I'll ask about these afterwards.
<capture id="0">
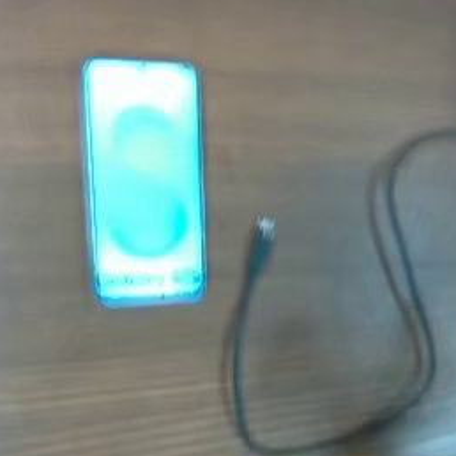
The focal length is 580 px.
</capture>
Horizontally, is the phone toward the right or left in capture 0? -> left
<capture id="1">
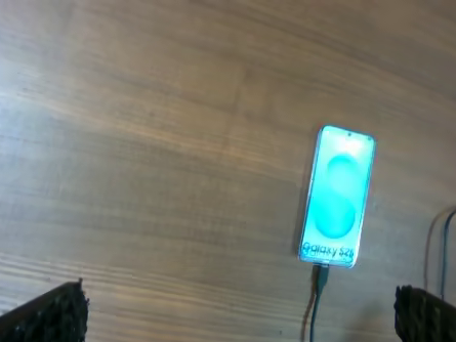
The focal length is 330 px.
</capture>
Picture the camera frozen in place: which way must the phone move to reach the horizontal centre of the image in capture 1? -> left
